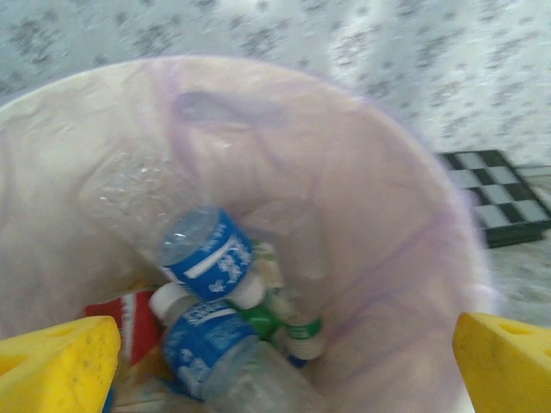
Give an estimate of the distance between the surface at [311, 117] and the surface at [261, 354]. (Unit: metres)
0.178 metres
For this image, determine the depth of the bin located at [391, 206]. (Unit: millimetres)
233 millimetres
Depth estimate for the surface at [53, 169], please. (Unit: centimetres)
21.6 centimetres
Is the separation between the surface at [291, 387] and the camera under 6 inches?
No
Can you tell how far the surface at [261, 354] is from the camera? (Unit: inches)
9.8 inches
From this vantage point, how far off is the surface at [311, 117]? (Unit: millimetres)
248 millimetres
